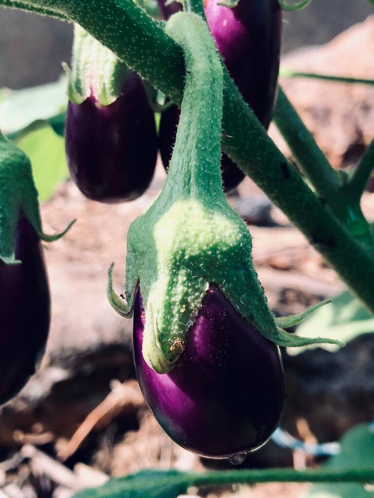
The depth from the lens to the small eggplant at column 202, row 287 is 27.2 centimeters.
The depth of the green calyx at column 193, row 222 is 27.5 centimeters.
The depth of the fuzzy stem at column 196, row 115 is 27.7 centimeters.
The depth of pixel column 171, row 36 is 28.9 centimeters.
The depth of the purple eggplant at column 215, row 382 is 27.1 centimeters.
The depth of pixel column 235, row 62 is 35.1 centimeters.
